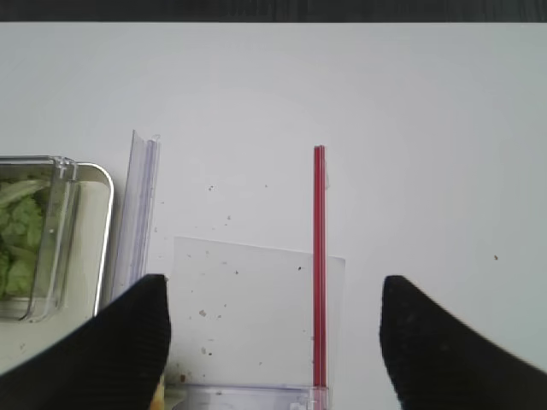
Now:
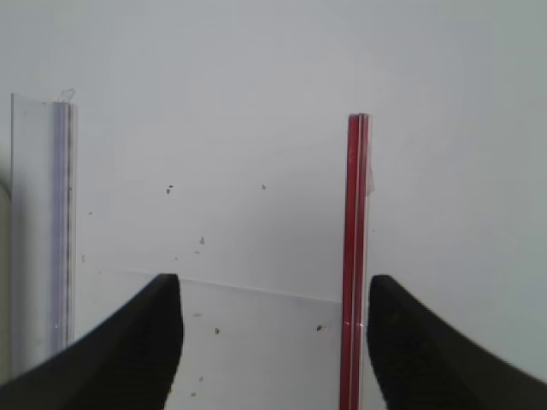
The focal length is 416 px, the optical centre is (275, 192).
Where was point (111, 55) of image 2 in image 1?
[182, 117]
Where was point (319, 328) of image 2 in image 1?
[299, 268]
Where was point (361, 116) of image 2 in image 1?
[320, 147]
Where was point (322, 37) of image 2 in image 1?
[298, 108]
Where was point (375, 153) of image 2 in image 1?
[329, 167]
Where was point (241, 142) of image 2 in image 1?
[253, 161]
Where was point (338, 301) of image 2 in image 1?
[311, 252]
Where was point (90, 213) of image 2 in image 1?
[162, 202]
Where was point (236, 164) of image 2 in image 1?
[250, 173]
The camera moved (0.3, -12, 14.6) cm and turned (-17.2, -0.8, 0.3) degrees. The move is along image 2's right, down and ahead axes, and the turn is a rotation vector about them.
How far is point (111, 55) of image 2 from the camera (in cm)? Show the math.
Same point in image 1: (182, 117)
Lens distortion: small
Corrected for the turn = (182, 117) rotated by (17.2, 0.8, -0.3) degrees = (178, -23)
Disparity in y = -23 - 55 = -78 px
Pixels from centre = -23 - 192 = -215 px
Depth = (focal length * move down - pixels from centre * move ahead) / disparity = (416 * (-12) - (-215) * 14.6) / (-78) = (-4992 - (-3139)) / (-78) = -1853 / (-78) = 23.8 cm
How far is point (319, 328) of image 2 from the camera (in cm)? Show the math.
Same point in image 1: (299, 268)
Lens distortion: small
Corrected for the turn = (299, 268) rotated by (17.2, 0.8, -0.3) degrees = (305, 142)
Disparity in y = 142 - 328 = -186 px
Pixels from centre = 142 - 192 = -50 px
Depth = (focal length * move down - pixels from centre * move ahead) / disparity = (416 * (-12) - (-50) * 14.6) / (-186) = (-4992 - (-730)) / (-186) = -4262 / (-186) = 22.9 cm
